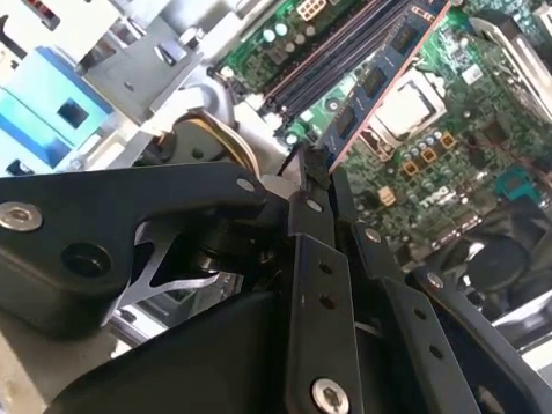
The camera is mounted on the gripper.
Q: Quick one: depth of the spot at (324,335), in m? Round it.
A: around 0.07 metres
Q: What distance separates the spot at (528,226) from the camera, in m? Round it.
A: around 0.31 metres
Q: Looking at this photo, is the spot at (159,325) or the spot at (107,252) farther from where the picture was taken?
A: the spot at (159,325)
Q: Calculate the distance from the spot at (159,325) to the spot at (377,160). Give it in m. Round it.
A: around 0.21 metres
